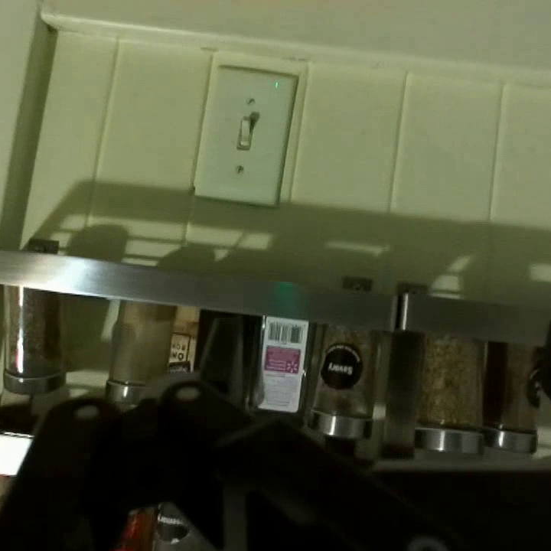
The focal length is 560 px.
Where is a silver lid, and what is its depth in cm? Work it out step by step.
Pixel: (438, 438)
Endpoints: (415, 437), (483, 443)
Size in pixels = sqrt((483 - 415)^2 + (443 - 437)^2) = 68 px
Actual size ≈ 4.2 cm
Distance from the camera = focal length * actual size / size in pixels = 560 * 4.2 / 68 = 34.6 cm
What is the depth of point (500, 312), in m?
0.372
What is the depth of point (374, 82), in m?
0.468
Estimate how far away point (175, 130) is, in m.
0.467
